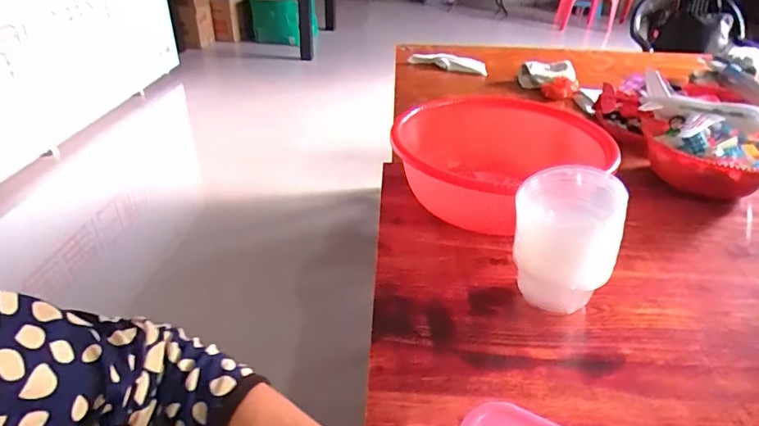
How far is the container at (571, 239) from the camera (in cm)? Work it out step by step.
Opposite edges: (570, 164), (570, 314)
True span ≈ 18.4 cm
Span in pixels = 314 - 164 = 150 px
Focal length ≈ 490 px
Depth = focal length · true span / span in pixels = 490 · 18.4 / 150 = 60.1 cm
